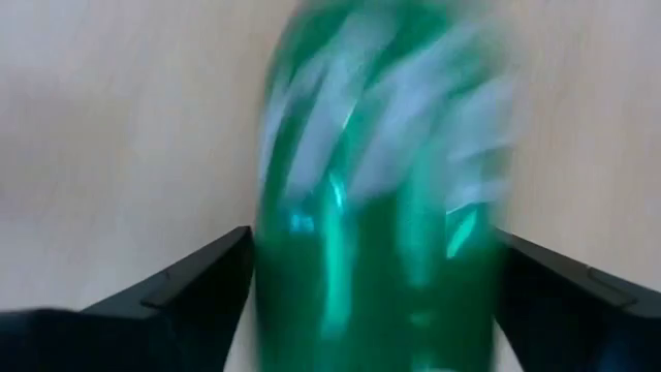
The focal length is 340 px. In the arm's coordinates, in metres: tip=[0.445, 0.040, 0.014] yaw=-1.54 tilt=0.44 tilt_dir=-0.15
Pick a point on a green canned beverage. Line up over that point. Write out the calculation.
Green canned beverage: pixel (388, 87)
Spot straight below the gripper: (362, 242)
Gap right in the image ≈ 0.006 m
Gap up in the image ≈ 0.048 m
Image right, in the arm's axes = (cos(yaw), sin(yaw)) = (cos(-1.54), sin(-1.54)) = (0.031, -1.000)
Image up, in the arm's axes = (-sin(yaw), cos(yaw)) = (1.000, 0.031)
Move = gap right × image right + gap up × image up = 0.006 × (0.031, -1.000) + 0.048 × (1.000, 0.031) = (0.048, -0.005) m
Goal = tip + move = (0.445, 0.040) + (0.048, -0.005) = (0.493, 0.035) m
Length of the move = √(0.048² + (-0.005)²) = 0.048 m
Already lined up (within 0.02 m)? 0.048 ≥ 0.02, so no
